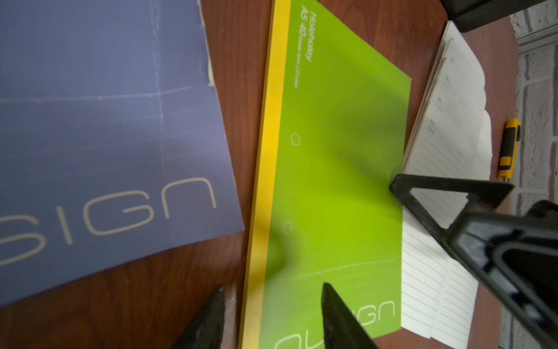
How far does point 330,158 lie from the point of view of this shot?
~13.5 centimeters

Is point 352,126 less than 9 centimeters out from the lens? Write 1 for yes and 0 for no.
0

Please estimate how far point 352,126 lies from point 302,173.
~5.9 centimeters

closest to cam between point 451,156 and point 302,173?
Point 302,173

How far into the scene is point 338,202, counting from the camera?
~14.0 centimeters

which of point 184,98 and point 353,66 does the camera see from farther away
Point 353,66

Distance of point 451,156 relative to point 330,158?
~20.5 centimeters

